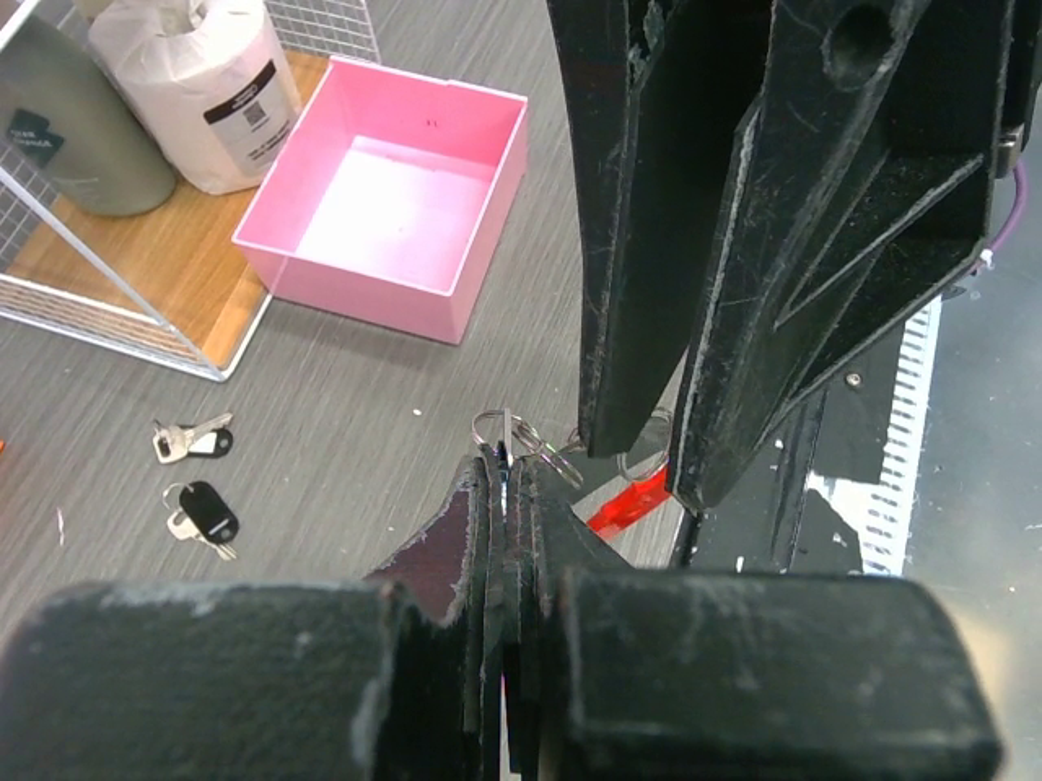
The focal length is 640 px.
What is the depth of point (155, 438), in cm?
42.7
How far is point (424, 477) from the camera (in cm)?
42.1
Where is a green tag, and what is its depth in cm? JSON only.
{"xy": [26, 130], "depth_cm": 39.4}
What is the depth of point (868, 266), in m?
0.12
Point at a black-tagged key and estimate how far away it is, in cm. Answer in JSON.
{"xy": [201, 500], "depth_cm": 41.2}
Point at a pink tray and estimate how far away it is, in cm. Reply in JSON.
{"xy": [375, 220], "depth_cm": 49.4}
